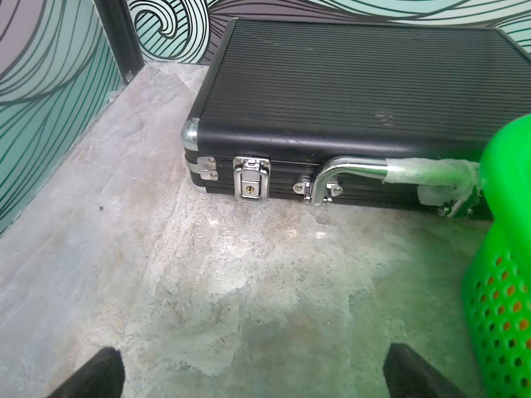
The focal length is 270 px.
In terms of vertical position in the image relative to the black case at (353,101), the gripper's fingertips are further down.
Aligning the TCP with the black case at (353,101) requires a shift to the right.
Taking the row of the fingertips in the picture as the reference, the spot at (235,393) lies below it.
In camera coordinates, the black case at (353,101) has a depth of 8.0 in.
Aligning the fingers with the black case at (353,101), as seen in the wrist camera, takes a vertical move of 2.3 in up.
